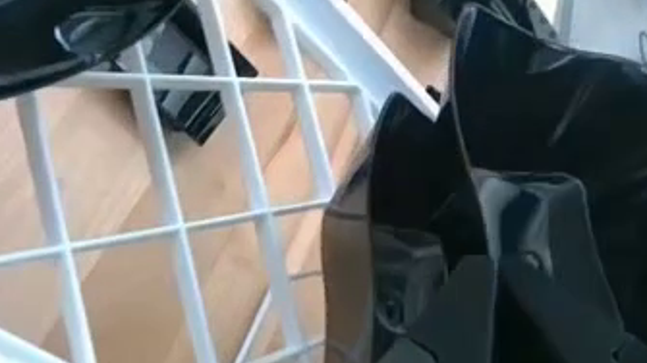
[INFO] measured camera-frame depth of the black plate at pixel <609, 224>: 154 millimeters.
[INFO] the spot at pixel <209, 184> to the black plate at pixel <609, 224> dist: 223 millimeters.
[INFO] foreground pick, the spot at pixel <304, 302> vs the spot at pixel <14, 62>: The spot at pixel <14, 62>.
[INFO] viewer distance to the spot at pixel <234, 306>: 327 millimeters.
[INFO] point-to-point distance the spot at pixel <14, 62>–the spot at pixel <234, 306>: 229 millimeters.
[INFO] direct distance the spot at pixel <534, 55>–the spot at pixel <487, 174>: 34 millimeters.
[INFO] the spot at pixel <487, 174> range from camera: 157 millimeters.
